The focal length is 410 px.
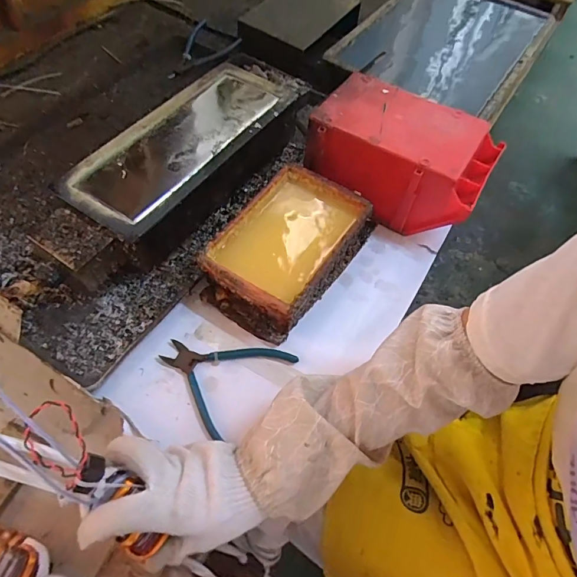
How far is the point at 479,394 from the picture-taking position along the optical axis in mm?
323

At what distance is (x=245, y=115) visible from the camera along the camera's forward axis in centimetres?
58.7

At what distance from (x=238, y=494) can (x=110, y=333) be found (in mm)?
248

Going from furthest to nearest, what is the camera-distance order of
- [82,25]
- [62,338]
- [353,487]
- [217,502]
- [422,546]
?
[82,25] > [62,338] > [353,487] > [422,546] > [217,502]

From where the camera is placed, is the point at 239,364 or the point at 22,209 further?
the point at 22,209

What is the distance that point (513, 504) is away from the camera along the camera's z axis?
386 millimetres

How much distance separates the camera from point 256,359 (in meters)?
0.474

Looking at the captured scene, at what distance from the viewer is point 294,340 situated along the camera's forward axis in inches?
19.09

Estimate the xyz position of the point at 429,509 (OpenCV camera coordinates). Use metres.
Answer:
(0.145, 0.226, 0.420)

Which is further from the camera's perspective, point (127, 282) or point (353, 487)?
point (127, 282)

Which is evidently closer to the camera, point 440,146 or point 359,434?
point 359,434

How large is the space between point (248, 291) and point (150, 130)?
0.911 feet

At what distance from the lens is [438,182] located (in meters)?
0.500

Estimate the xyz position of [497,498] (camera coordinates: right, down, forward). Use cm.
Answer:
(20.3, 20.4, 39.9)

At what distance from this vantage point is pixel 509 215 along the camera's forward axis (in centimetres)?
156.4

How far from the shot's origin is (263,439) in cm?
34.3

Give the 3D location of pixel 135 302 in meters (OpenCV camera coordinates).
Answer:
(-0.187, 0.017, 0.505)

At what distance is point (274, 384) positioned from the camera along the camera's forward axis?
461 mm

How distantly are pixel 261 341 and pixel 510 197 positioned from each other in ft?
5.281

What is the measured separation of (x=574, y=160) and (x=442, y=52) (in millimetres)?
1662

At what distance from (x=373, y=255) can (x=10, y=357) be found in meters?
0.448

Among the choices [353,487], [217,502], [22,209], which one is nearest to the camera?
[217,502]

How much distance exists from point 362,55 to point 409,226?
40.7cm
